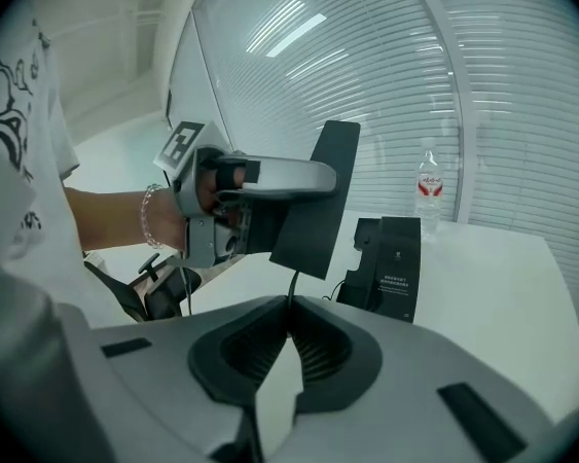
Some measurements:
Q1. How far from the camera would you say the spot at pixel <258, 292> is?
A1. 13.7 inches

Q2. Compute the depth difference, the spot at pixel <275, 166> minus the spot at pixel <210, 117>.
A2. -30.6 inches

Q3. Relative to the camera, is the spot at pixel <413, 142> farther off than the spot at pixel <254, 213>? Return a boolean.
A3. true

